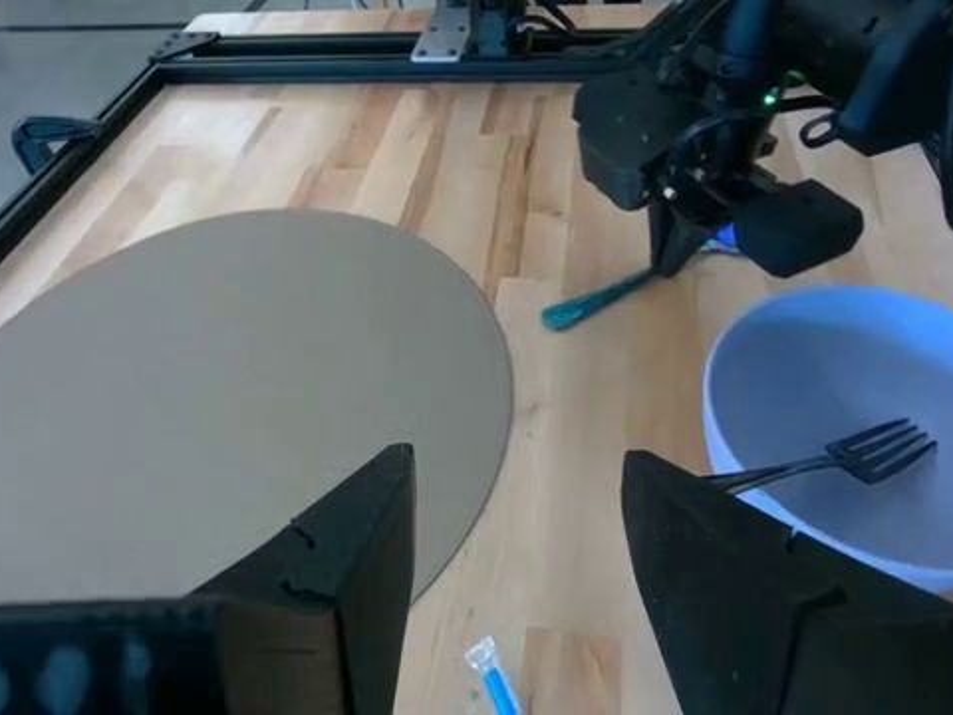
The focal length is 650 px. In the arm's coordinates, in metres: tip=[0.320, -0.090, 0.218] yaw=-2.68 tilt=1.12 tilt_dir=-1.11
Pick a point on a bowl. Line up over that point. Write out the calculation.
Bowl: at (844, 358)
Where the gripper would land: below the image
Error right in the image ≈ 0.185 m
Error up in the image ≈ 0.172 m
Image right, in the arm's axes = (cos(yaw), sin(yaw)) = (cos(-2.68), sin(-2.68)) = (-0.895, -0.445)
Image up, in the arm's axes = (-sin(yaw), cos(yaw)) = (0.445, -0.895)
Move = error right × image right + error up × image up = 0.185 × (-0.895, -0.445) + 0.172 × (0.445, -0.895) = (-0.089, -0.236) m
Goal = tip + move = (0.320, -0.090) + (-0.089, -0.236) = (0.231, -0.326) m
Length of the move = √((-0.089)² + (-0.236)²) = 0.252 m
Already lined up (within 0.02 m)? 0.252 ≥ 0.02, so no
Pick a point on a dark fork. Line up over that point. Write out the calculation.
Dark fork: at (880, 449)
Where the gripper would land: below the image
Error right in the image ≈ 0.192 m
Error up in the image ≈ 0.127 m
Image right, in the arm's axes = (cos(yaw), sin(yaw)) = (cos(-2.68), sin(-2.68)) = (-0.895, -0.445)
Image up, in the arm's axes = (-sin(yaw), cos(yaw)) = (0.445, -0.895)
Move = error right × image right + error up × image up = 0.192 × (-0.895, -0.445) + 0.127 × (0.445, -0.895) = (-0.115, -0.199) m
Goal = tip + move = (0.320, -0.090) + (-0.115, -0.199) = (0.205, -0.289) m
Length of the move = √((-0.115)² + (-0.199)²) = 0.230 m
Already lined up (within 0.02 m)? 0.230 ≥ 0.02, so no
